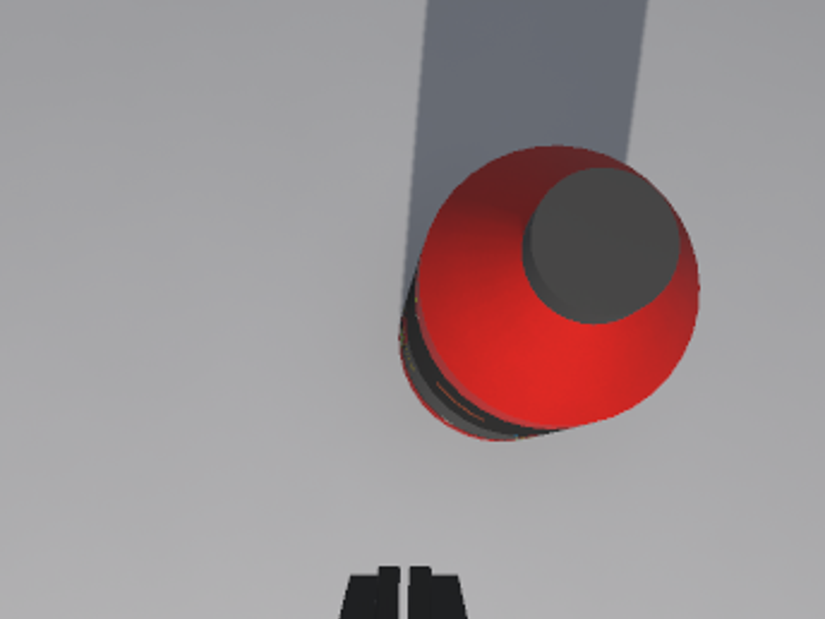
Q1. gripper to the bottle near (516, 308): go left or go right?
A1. right

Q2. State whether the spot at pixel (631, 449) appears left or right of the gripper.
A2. right

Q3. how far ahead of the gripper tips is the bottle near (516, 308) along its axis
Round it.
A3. about 13 cm

